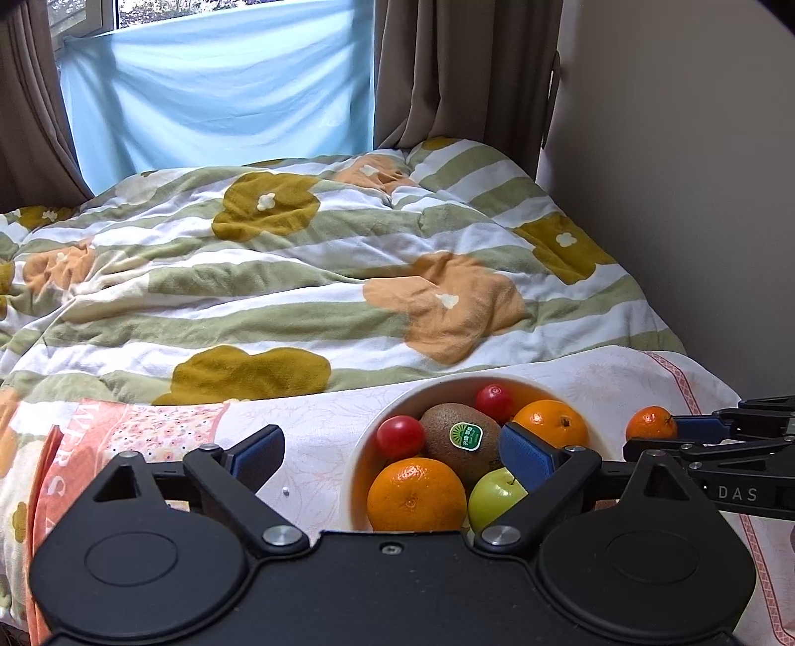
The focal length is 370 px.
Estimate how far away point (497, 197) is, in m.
0.891
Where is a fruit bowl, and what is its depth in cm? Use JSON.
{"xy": [456, 389], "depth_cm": 26.9}
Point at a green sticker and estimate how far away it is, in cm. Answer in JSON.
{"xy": [465, 436], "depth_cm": 22.8}
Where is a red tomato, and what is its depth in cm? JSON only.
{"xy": [398, 436], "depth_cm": 22.9}
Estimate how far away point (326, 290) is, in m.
0.620
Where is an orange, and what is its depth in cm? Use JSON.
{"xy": [418, 494], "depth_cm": 19.4}
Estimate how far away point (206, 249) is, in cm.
70.4
